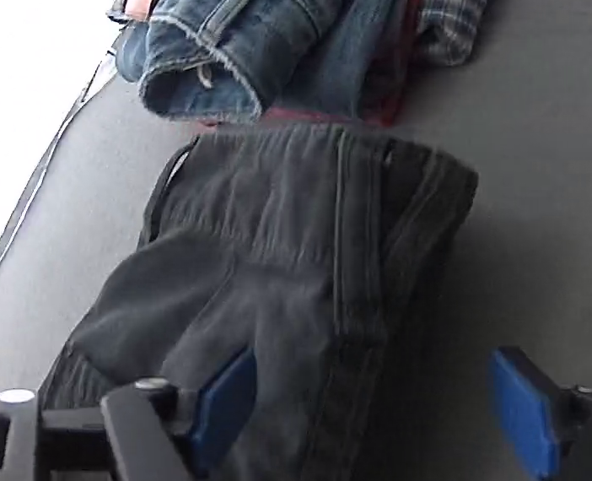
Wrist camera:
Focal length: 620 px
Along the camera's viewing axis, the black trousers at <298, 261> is 17.8 centimeters out.
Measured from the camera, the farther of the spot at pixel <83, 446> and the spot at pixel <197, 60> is the spot at pixel <197, 60>.
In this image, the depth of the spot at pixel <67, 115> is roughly 54.8 centimeters.
